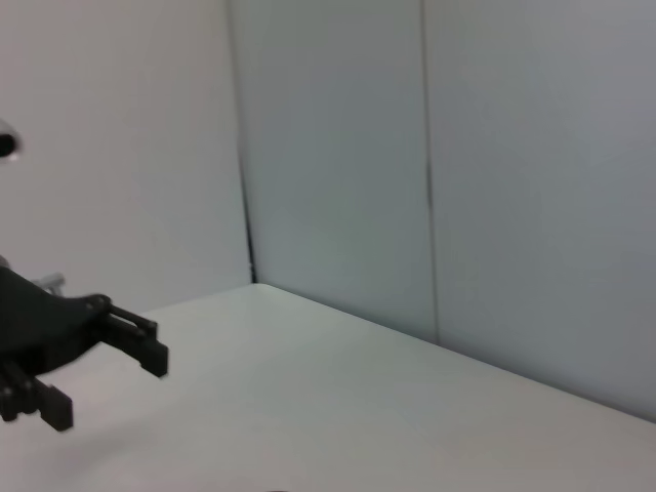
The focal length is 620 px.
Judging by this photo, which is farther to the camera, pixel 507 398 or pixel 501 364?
pixel 501 364

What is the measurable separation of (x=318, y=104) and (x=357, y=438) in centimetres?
42.8

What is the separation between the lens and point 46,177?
2.560 ft

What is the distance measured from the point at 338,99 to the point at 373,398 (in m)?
0.358

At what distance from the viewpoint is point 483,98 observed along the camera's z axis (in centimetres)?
57.5

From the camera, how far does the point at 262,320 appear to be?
810mm

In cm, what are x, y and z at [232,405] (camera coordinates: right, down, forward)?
(-9.6, 14.7, 58.2)

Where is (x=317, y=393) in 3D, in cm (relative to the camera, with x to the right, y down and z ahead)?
(-1.7, 13.8, 59.2)

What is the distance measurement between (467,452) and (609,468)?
0.098 m

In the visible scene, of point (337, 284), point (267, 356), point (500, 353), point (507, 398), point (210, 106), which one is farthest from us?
point (210, 106)

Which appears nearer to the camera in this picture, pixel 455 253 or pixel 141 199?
pixel 455 253

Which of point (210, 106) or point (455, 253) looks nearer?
point (455, 253)

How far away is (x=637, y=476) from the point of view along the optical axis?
430 millimetres

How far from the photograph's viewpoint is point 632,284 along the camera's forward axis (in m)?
0.499

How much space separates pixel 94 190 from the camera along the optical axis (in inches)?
32.23

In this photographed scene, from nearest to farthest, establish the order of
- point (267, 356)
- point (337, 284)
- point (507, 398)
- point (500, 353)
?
point (507, 398) → point (500, 353) → point (267, 356) → point (337, 284)

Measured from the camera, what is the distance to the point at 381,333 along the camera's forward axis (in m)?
0.730

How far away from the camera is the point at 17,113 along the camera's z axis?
2.456 feet

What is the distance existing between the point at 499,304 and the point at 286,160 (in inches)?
14.88

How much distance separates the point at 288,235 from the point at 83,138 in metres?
0.297

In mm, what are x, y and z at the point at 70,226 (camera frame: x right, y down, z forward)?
(-342, -28, 807)

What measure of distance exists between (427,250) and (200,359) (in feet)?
0.920

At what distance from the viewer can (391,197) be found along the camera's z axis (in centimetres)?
70.3
